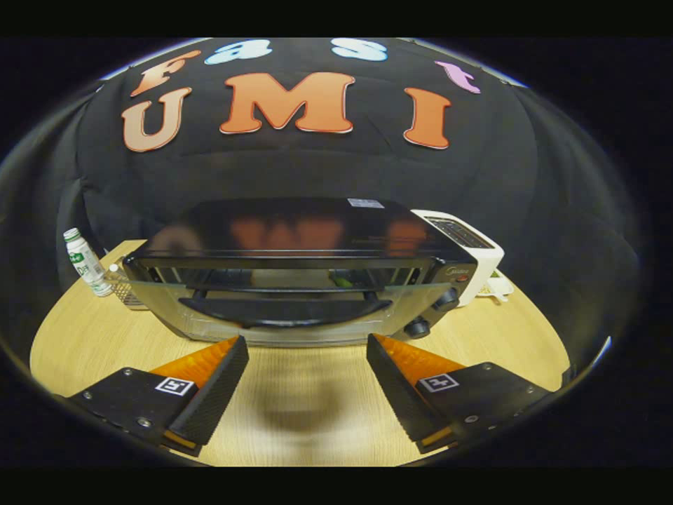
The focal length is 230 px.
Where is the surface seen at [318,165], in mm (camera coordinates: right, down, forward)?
(-48, -305, 657)

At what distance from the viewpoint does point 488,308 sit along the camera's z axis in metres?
0.413

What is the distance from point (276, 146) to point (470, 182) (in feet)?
2.262

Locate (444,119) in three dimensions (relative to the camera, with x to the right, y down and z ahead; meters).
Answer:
(0.387, -0.516, 0.587)

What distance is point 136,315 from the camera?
30.5cm

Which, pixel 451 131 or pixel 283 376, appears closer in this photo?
pixel 283 376

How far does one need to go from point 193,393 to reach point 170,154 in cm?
81.2

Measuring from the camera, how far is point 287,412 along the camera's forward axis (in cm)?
21.8

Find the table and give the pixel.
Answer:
(62, 351)

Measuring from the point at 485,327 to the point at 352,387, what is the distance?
11.83 inches

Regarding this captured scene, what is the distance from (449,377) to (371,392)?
23.1 cm

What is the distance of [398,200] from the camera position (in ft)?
2.440

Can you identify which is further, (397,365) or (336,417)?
(336,417)

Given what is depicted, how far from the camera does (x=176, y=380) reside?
6.5 cm

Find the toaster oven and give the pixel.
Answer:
[301, 273]

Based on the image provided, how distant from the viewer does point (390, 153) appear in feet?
2.136

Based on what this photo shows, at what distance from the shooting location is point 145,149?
0.507 metres

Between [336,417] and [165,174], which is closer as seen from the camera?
[336,417]

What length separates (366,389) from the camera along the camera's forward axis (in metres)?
0.258
